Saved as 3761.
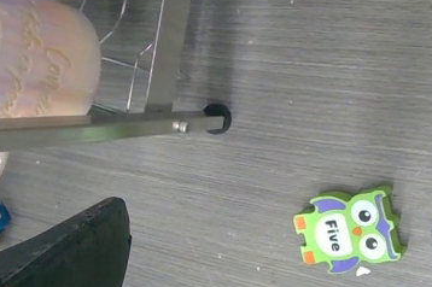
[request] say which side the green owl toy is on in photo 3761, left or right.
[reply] right
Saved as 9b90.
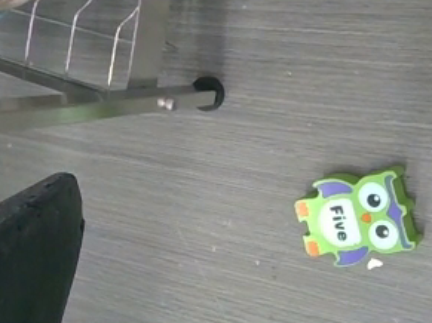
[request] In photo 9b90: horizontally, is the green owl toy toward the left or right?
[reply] right
